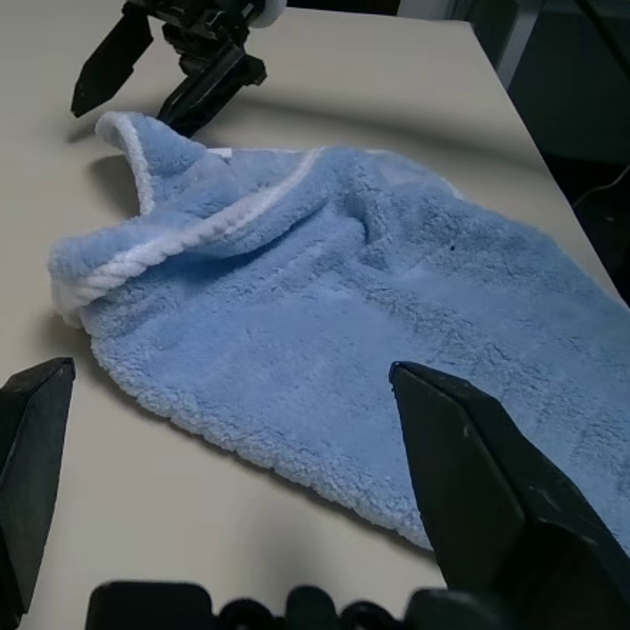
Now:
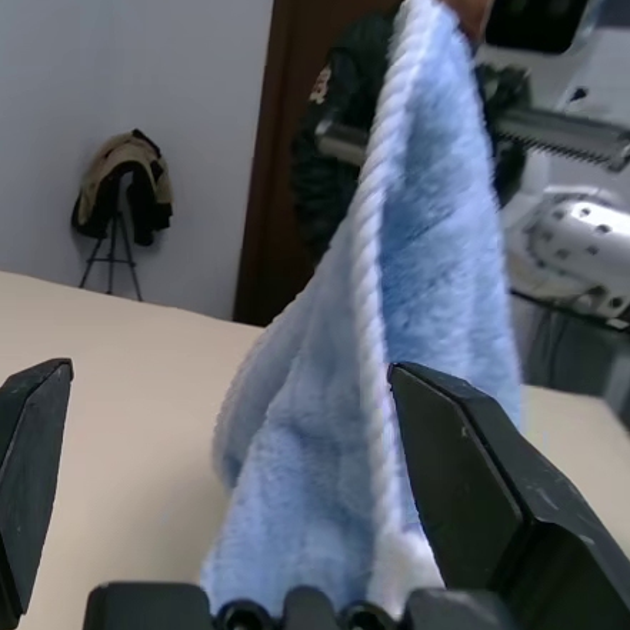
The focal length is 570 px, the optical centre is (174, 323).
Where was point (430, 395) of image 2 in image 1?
on the gripper
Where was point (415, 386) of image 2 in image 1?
on the gripper
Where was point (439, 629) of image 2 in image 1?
on the gripper
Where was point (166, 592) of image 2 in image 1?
on the gripper
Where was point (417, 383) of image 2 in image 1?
on the gripper
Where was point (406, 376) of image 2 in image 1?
on the gripper
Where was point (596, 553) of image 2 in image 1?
on the gripper
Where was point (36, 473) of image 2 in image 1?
on the gripper
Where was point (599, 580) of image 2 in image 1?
on the gripper
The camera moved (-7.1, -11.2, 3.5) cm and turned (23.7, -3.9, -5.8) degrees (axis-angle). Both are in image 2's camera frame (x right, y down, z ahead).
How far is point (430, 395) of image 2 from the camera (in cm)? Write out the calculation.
In image 1: it moves with the camera, so can't triangulate
Estimated depth ≈ 10.2 cm
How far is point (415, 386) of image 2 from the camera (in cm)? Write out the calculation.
In image 1: it moves with the camera, so can't triangulate
Estimated depth ≈ 10.9 cm
